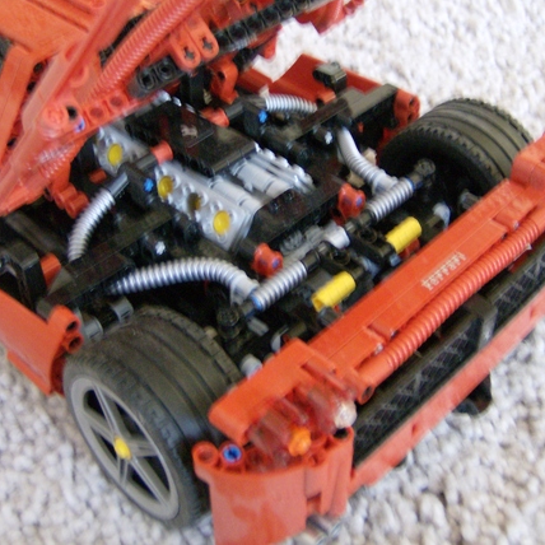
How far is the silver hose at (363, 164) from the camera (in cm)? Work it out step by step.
Edge pixels: (337, 130), (392, 186)
True span ≈ 3.3 cm
Apparent span = √((392 − 337)² + (186 − 130)²) = 78 px
Focal length ≈ 930 px
Distance from the camera = focal length × true span ÷ apparent span = 930 × 3.3 ÷ 78 = 39.3 cm
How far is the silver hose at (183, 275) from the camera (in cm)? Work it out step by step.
Edge pixels: (120, 278), (257, 287)
True span ≈ 5.0 cm
Apparent span = √((257 − 120)² + (287 − 278)²) = 137 px
Distance from the camera = focal length × true span ÷ apparent span = 930 × 5.0 ÷ 137 = 33.9 cm
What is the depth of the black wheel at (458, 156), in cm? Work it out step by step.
Edge pixels: (413, 121), (505, 179)
True span ≈ 4.7 cm
Apparent span = √((505 − 413)² + (179 − 121)²) = 109 px
Distance from the camera = focal length × true span ÷ apparent span = 930 × 4.7 ÷ 109 = 40.1 cm
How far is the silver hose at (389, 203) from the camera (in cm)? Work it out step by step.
Edge pixels: (369, 216), (413, 181)
True span ≈ 2.2 cm
Apparent span = √((413 − 369)² + (216 − 181)²) = 56 px
Distance from the camera = focal length × true span ÷ apparent span = 930 × 2.2 ÷ 56 = 36.5 cm
